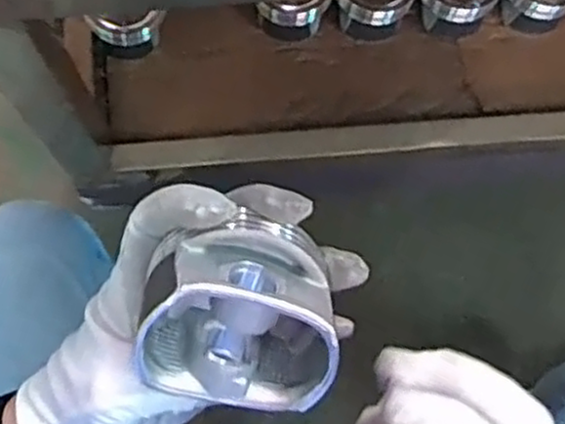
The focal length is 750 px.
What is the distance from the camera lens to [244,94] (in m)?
0.719

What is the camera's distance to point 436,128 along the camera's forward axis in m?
0.670

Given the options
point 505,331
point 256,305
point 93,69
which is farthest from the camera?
point 505,331

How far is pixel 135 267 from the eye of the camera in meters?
0.308

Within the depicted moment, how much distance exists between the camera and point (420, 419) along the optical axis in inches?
9.49

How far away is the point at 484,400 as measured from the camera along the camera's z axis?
25.0cm

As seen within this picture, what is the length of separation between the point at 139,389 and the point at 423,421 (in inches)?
4.62

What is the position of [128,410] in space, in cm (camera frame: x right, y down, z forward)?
(-6.2, 8.0, 30.0)

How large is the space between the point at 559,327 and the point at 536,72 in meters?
0.585

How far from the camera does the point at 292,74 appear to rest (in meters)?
0.713

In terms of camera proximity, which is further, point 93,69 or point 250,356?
point 93,69

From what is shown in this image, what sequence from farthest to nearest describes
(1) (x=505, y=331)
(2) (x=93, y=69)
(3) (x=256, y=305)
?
(1) (x=505, y=331) → (2) (x=93, y=69) → (3) (x=256, y=305)

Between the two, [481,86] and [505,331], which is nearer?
[481,86]

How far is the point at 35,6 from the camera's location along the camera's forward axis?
37.9 centimetres

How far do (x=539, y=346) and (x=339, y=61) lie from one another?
68.9cm

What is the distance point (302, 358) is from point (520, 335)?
980 mm

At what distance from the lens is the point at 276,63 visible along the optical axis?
715 mm

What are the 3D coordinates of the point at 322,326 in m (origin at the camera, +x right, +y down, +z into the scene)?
(0.015, 0.042, 0.274)

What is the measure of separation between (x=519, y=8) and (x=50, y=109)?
0.448m

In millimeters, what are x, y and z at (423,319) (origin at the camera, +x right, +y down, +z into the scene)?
(239, 184, 1288)

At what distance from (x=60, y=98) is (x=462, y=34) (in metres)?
0.397

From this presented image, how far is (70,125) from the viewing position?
51.6 cm

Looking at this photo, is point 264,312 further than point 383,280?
No
